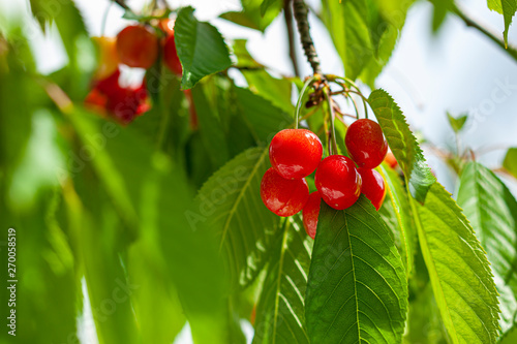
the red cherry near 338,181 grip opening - 0.022 metres
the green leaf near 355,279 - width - 0.038 metres
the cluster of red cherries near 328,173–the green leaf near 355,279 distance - 0.043 metres
